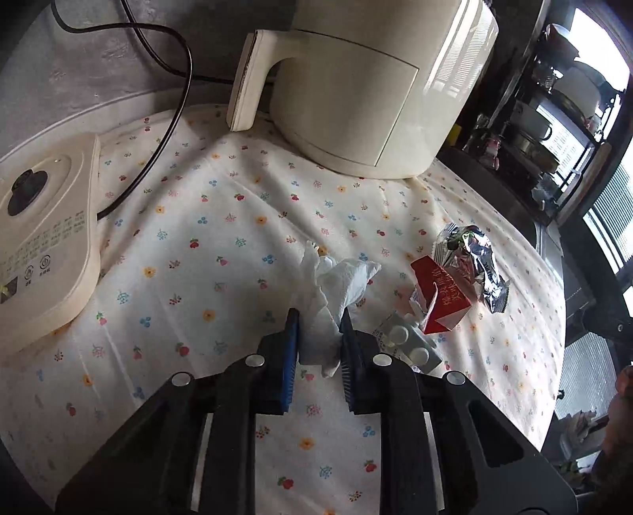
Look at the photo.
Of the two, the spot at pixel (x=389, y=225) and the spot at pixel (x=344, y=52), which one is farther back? spot at pixel (x=389, y=225)
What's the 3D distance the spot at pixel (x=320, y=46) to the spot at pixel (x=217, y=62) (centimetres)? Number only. 17.1
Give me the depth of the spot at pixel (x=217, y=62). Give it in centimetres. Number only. 23.1
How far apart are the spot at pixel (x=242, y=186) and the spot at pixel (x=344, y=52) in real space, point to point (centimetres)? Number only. 14.5
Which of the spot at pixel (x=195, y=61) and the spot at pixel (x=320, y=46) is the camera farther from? spot at pixel (x=195, y=61)
